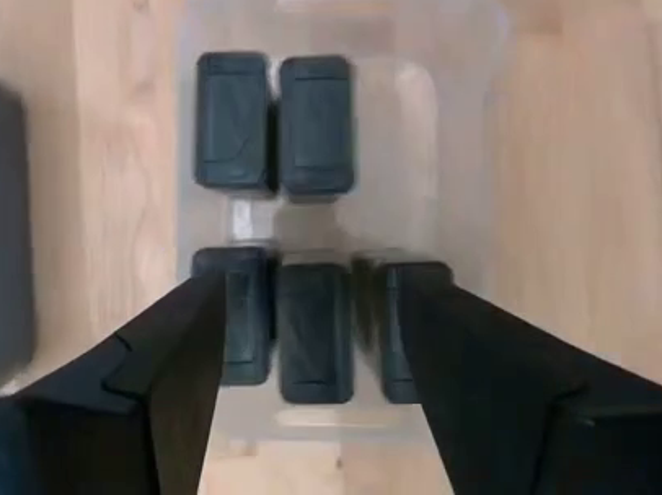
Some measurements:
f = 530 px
What does the arm have to do, in the gripper's frame, to bring its fingertips to the container at pixel x=416, y=30?
Answer: The move is 7.8 centimeters to the right, 4.8 centimeters up and 22.2 centimeters forward.
Work out how far the gripper fingertips are from the black box at pixel x=315, y=114.
Answer: Around 12.2 centimeters to the black box at pixel x=315, y=114.
